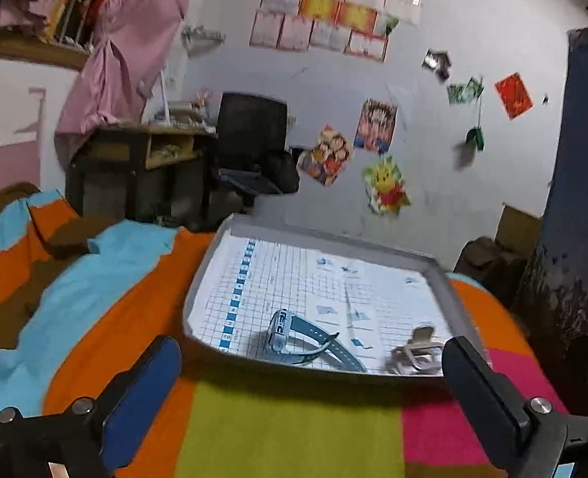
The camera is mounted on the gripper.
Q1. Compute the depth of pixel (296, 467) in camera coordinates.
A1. Its depth is about 0.23 m.

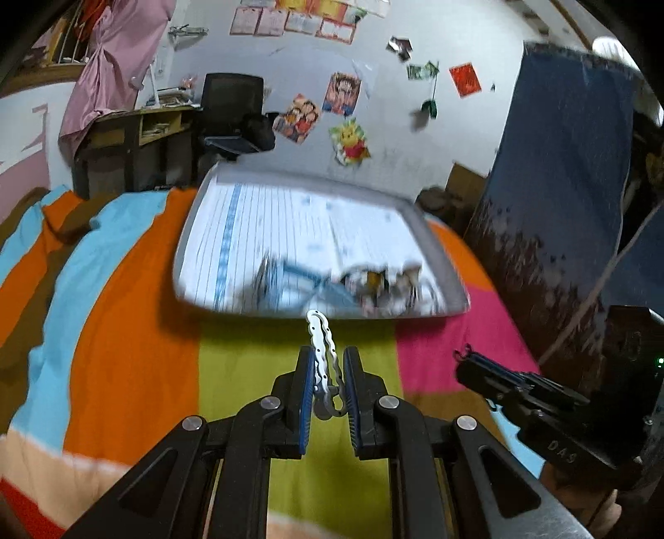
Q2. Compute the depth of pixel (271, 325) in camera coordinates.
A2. Its depth is about 0.25 m.

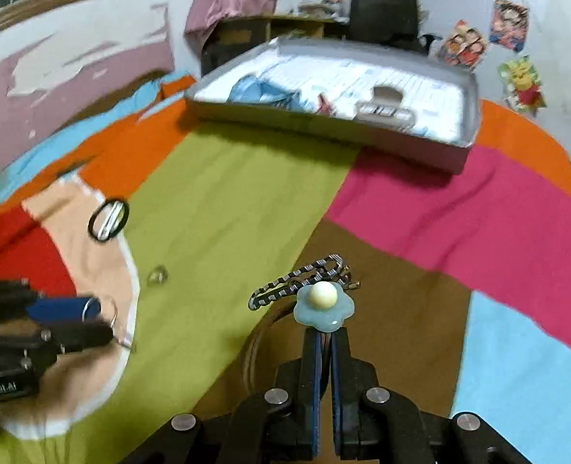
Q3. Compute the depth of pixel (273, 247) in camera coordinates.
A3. Its depth is about 0.26 m.

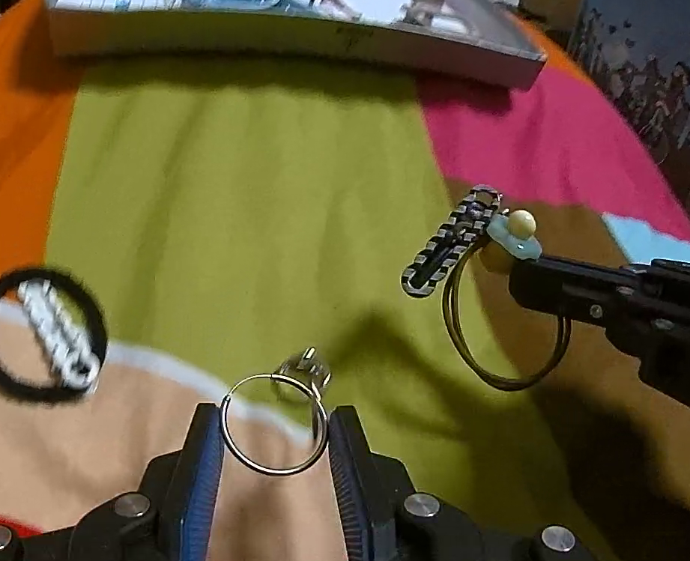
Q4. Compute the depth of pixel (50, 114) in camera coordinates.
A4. Its depth is about 0.20 m.

